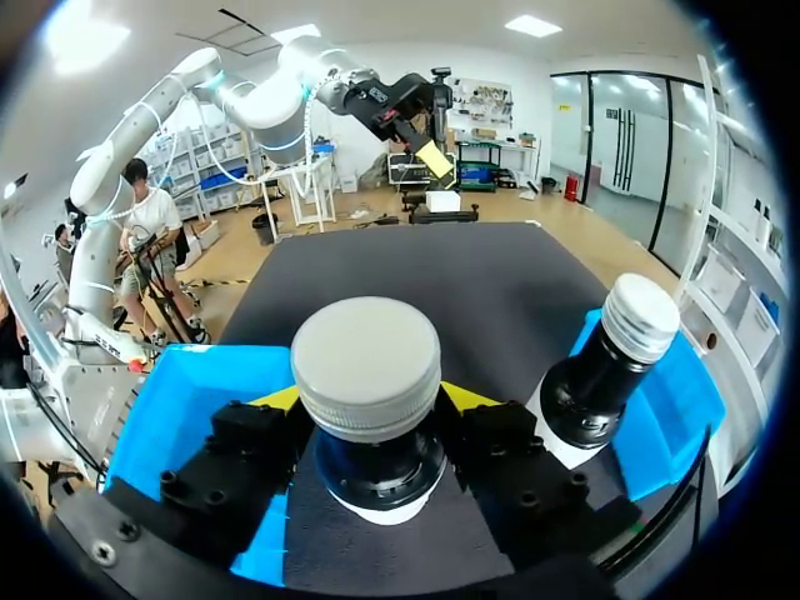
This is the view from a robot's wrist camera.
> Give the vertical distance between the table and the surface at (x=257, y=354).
Roughly 2.7 in
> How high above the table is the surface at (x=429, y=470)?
Roughly 5.2 in
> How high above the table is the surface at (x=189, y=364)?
Roughly 1.9 in
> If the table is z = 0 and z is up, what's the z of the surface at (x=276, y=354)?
Roughly 2.8 in
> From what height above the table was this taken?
Roughly 9.6 in
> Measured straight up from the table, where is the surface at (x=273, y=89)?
Roughly 13.2 in
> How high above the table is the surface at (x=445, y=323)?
Roughly 0.0 in
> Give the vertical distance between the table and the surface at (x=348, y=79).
Roughly 12.6 in
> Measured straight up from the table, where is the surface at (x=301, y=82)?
Roughly 13.2 in
